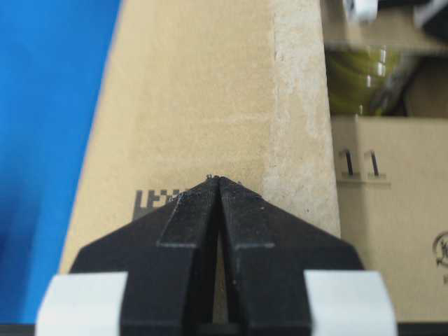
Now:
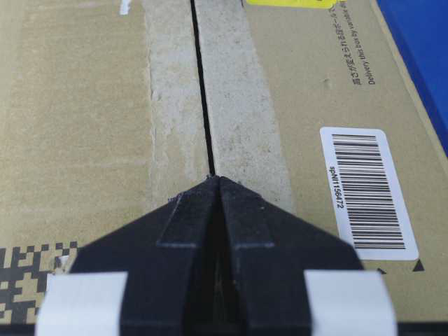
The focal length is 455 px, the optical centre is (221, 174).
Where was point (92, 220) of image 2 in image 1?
[217, 165]
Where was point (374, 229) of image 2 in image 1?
out of view
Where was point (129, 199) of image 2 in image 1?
[250, 151]
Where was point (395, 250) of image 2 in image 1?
out of view
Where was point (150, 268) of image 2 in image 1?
on the gripper
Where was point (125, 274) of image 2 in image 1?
on the gripper
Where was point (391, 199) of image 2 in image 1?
out of view
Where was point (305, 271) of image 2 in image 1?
on the gripper
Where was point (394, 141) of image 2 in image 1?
out of view
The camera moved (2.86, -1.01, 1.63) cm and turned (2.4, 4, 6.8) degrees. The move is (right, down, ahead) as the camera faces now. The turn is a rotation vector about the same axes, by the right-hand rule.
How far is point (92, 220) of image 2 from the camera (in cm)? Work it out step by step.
In image 1: (217, 165)
Lens distortion: small
Without the rotation = (217, 165) rotated by (-2.4, -4, -6.8) degrees = (185, 186)
Shift in x = 185 - 92 = 93 px
Pixels from centre = 185 - 221 = -36 px
Depth = (focal length · move right - pixels from centre · move ahead) / shift = (455 · 2.86 - (-36) · 1.63) / 93 = (1301.3 - (-58.68)) / 93 = 1359.98 / 93 = 14.6 cm
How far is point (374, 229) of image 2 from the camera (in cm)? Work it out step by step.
In image 1: out of view, so can't triangulate
Depth ≈ 15.1 cm
